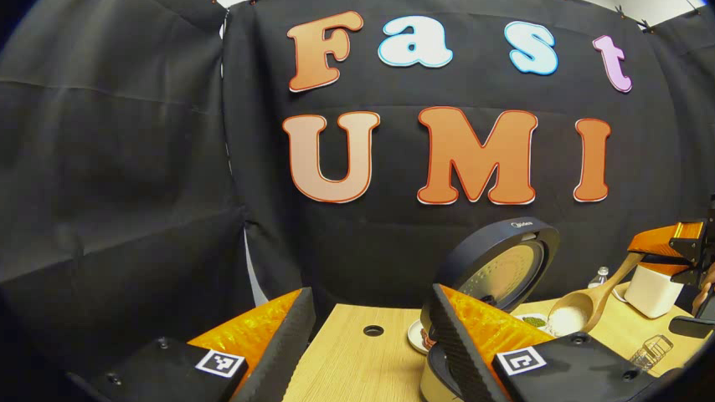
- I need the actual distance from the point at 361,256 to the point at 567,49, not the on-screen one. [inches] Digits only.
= 44.1
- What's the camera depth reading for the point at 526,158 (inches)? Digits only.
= 26.6
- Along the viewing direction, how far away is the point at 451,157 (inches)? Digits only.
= 28.7
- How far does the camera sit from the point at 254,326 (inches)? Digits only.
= 4.0
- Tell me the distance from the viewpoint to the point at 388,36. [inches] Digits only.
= 28.1
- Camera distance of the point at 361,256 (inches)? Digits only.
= 34.9
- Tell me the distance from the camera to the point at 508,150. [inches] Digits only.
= 27.0
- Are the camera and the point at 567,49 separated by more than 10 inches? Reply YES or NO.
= YES
